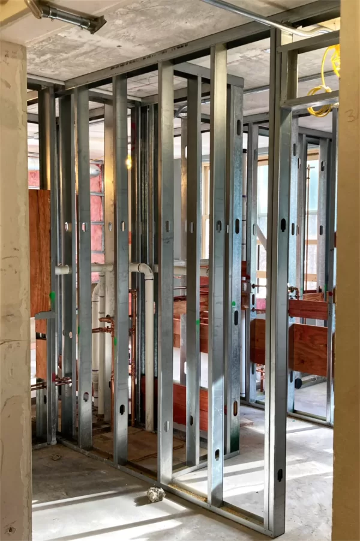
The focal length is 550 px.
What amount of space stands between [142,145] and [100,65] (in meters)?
0.93

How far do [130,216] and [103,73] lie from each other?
1228 mm

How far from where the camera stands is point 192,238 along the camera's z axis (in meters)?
3.31

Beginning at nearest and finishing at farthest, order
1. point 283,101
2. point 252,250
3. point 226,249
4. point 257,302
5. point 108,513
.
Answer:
point 283,101, point 108,513, point 226,249, point 252,250, point 257,302

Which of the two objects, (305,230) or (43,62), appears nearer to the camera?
(43,62)

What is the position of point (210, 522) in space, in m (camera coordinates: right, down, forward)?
(0.16, 1.31, 2.88)

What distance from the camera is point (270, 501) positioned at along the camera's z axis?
270 centimetres

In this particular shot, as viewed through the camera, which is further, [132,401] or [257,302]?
[257,302]

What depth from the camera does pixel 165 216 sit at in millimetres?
3270

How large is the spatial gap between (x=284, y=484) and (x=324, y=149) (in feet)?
11.9

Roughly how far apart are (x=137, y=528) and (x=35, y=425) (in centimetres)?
177

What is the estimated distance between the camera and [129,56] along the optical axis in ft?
10.7

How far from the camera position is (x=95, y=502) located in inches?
123

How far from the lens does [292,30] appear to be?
8.14 ft

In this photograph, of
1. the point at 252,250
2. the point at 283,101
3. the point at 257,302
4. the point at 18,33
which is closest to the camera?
the point at 18,33

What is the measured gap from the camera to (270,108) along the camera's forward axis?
2602 mm

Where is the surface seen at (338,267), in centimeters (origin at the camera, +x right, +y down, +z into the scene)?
(28, 0, 96)

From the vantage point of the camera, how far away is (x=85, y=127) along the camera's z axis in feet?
12.3

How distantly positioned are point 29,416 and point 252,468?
197 centimetres

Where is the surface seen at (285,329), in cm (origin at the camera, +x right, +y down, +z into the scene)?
(51, 29, 267)

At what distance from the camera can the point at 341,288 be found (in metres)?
0.95

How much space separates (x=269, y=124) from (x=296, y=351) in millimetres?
2630

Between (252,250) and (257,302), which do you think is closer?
(252,250)
